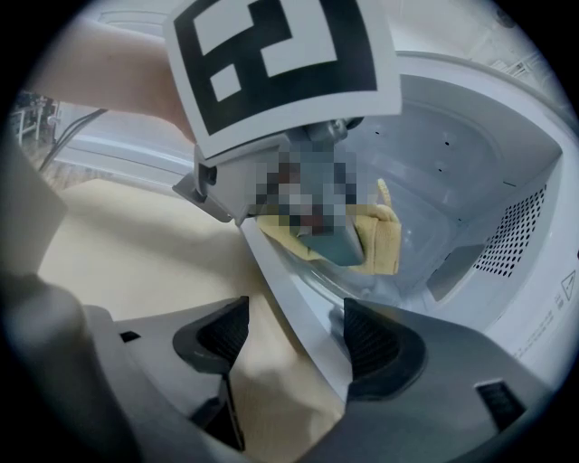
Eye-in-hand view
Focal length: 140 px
* **the spot at pixel [180, 307] distance from viewpoint:** 8.4 centimetres
* **the spot at pixel [241, 293]–the spot at pixel [238, 283] distance:** 1.2 centimetres
* **sensor-to-spot at pixel [313, 339] distance:** 8.6 centimetres
* **farther one between the spot at pixel [241, 293] and the spot at pixel [364, 134]:** the spot at pixel [364, 134]
* **straight-line distance the spot at pixel [180, 307] to the spot at pixel [259, 237]:** 9.9 centimetres
* **deeper of the spot at pixel [369, 139] and the spot at pixel [259, 237]:** the spot at pixel [369, 139]
